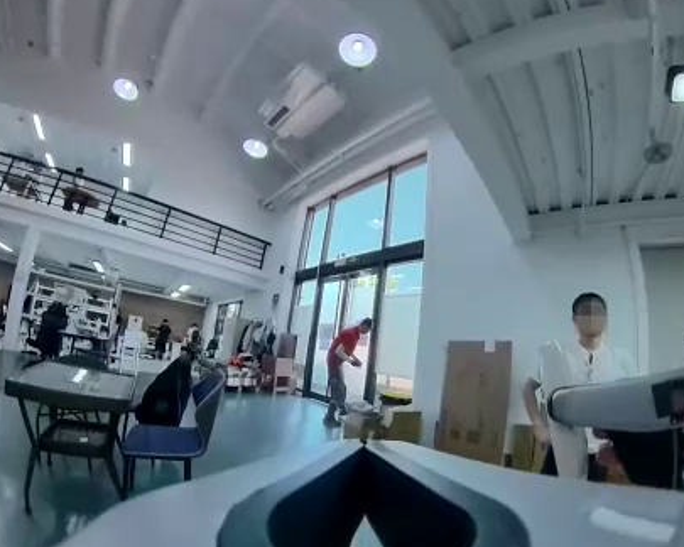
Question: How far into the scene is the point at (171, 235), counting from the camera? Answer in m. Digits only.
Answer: 4.91

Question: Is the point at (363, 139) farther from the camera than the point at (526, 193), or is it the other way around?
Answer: point at (363, 139)

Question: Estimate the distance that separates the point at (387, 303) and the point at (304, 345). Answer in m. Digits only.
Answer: 1.93

